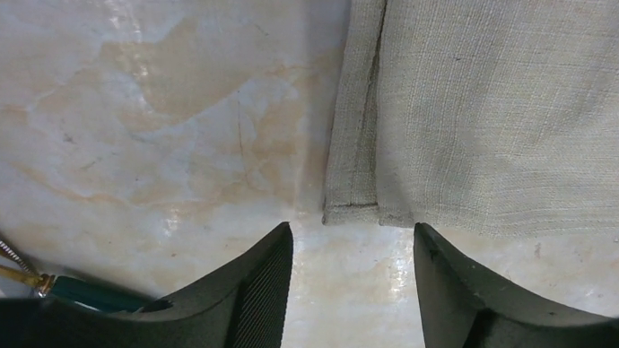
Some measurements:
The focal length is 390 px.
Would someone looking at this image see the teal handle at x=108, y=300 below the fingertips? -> yes
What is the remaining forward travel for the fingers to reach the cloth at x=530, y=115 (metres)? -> 0.028 metres
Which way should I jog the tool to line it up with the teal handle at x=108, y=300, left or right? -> left
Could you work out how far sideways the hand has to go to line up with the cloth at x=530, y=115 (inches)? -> 2.5 inches right
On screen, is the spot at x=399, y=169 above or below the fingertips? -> above
